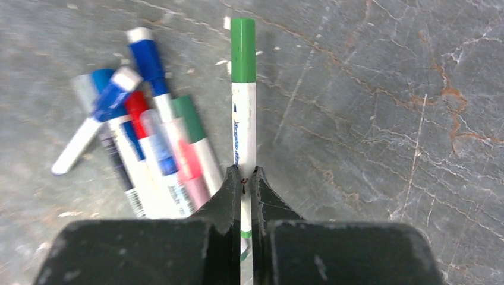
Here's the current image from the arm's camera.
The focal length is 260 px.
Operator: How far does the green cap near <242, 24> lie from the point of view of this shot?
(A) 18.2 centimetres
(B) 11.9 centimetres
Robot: (B) 11.9 centimetres
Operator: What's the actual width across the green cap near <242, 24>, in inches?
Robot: 0.5 inches.
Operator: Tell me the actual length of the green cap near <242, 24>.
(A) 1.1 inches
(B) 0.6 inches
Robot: (A) 1.1 inches
